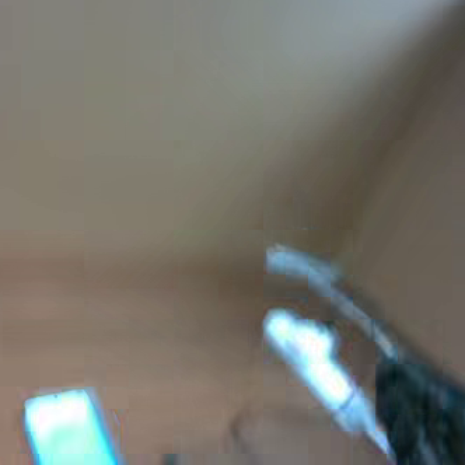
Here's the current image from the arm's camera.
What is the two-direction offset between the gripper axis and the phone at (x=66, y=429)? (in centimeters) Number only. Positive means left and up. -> 10.2, -30.0
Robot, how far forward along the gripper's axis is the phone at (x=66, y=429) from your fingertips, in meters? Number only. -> 0.225
